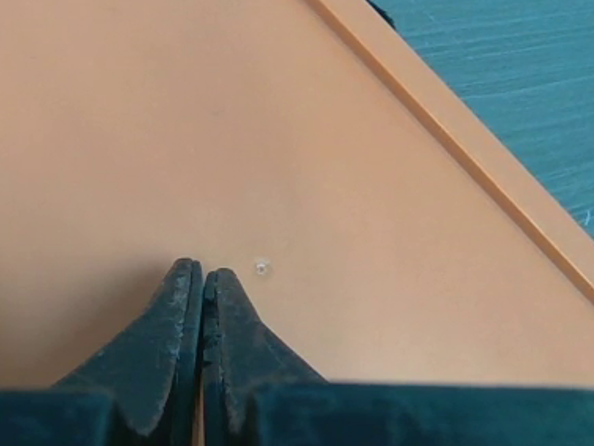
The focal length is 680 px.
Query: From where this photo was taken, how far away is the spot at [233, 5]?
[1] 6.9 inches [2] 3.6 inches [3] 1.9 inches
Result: 1
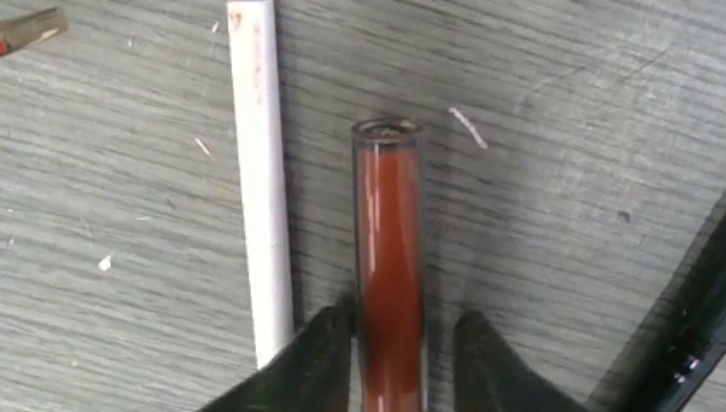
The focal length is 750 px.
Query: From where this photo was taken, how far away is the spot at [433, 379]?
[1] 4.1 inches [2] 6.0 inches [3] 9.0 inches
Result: 2
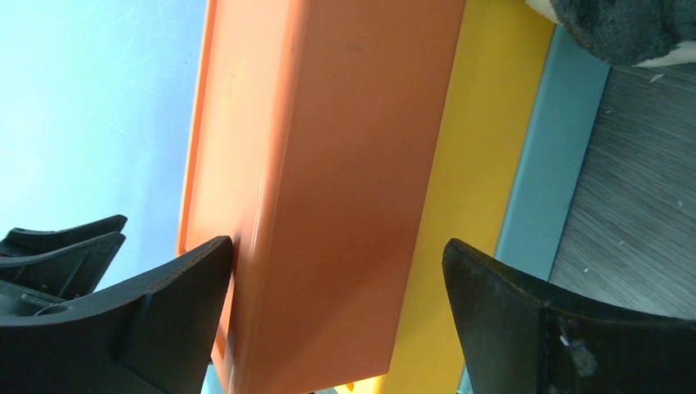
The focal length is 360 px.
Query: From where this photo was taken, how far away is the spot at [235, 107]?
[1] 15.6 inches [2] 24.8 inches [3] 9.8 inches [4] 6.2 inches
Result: 4
